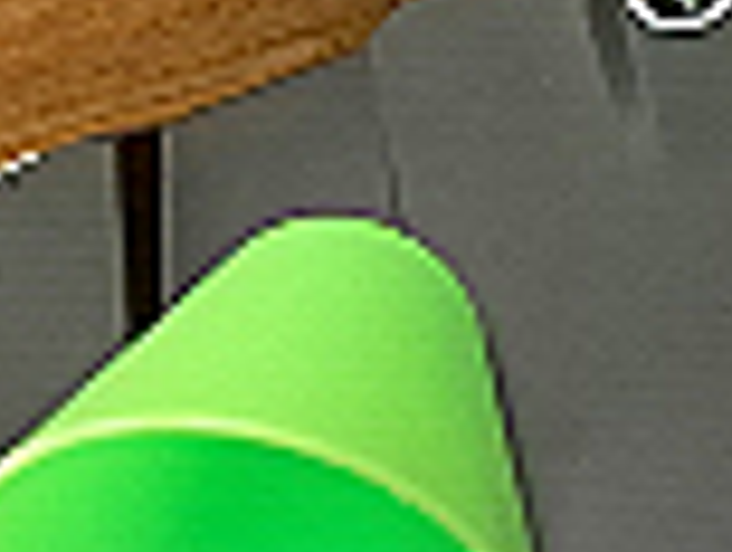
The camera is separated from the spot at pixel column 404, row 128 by 47 cm.
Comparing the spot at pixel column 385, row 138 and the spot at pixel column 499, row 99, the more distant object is the spot at pixel column 385, row 138.
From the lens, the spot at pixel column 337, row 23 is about 78 cm away.
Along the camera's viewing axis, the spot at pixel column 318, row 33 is 79 cm out.
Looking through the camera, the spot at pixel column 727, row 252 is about 39 cm away.
